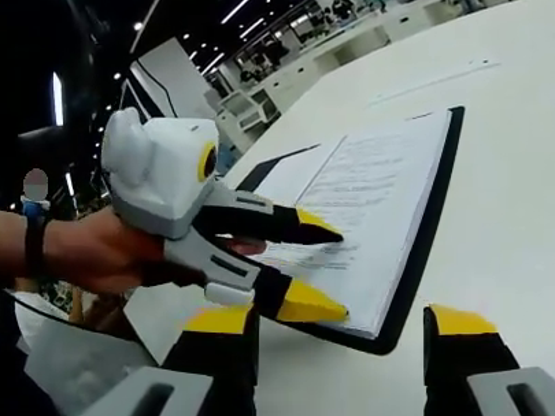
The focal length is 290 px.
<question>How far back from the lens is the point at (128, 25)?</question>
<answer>3.229 m</answer>
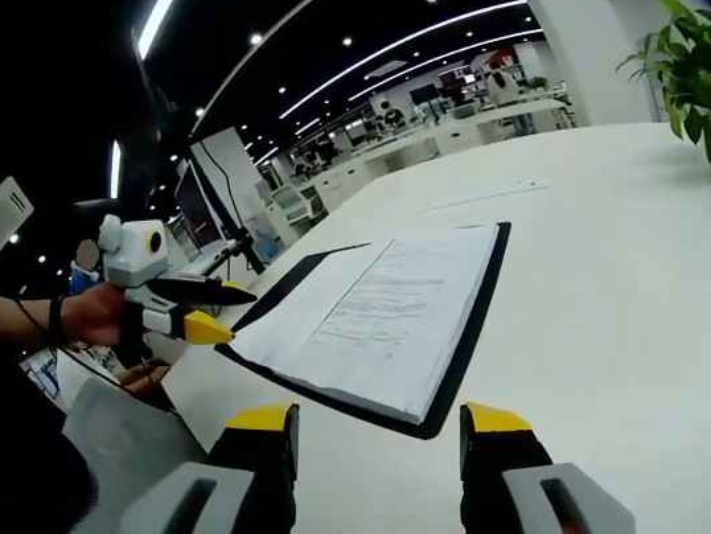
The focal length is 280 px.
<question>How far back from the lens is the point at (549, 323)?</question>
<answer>0.192 m</answer>
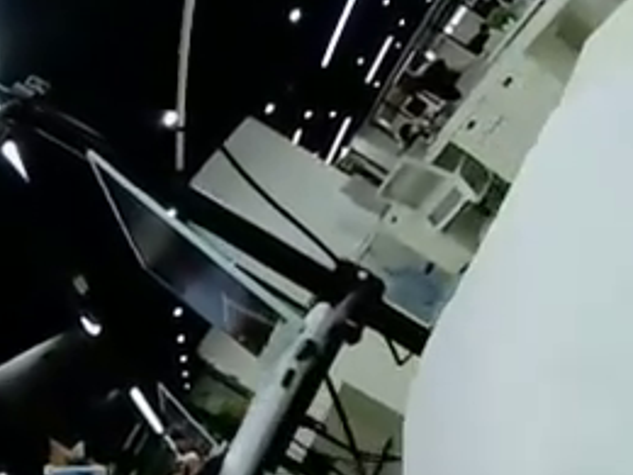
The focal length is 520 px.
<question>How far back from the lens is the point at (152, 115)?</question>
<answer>3.976 m</answer>
